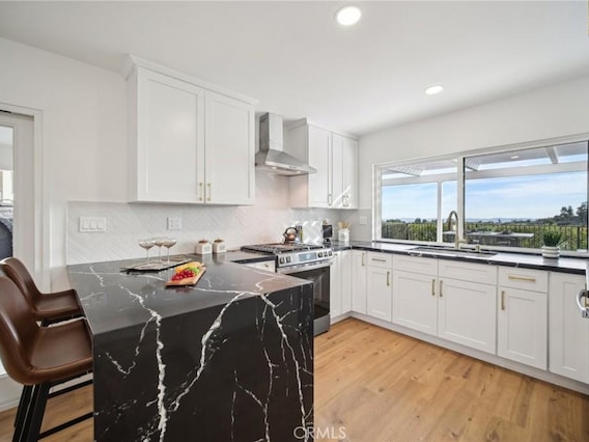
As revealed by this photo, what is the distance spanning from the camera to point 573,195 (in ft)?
8.05

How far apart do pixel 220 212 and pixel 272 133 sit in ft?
3.45

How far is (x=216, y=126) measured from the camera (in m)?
2.42

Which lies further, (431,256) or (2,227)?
(431,256)

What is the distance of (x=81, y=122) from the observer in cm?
200

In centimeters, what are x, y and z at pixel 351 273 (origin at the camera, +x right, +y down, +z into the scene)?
(67, 63, 331)

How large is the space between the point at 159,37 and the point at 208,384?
6.59 feet

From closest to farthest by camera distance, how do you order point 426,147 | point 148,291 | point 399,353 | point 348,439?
point 148,291
point 348,439
point 399,353
point 426,147

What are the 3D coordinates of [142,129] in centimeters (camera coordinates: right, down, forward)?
(-113, -68, 201)

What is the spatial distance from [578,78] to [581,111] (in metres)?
0.27

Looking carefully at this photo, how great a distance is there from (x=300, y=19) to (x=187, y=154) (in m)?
1.28

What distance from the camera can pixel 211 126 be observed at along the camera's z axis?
238 centimetres

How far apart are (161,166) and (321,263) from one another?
1772 mm

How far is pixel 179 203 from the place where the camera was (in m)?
2.37

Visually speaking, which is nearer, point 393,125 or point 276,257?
point 276,257

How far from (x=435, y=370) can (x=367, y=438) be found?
101 cm

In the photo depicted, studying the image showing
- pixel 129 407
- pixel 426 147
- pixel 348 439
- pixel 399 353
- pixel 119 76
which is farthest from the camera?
pixel 426 147

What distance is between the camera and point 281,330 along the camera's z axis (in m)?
1.24

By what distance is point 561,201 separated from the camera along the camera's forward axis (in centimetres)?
250

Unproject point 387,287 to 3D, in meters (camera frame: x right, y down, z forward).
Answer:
(1.00, 0.73, 3.02)

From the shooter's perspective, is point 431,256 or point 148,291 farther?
point 431,256

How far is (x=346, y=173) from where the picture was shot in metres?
3.78

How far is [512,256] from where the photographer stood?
100 inches
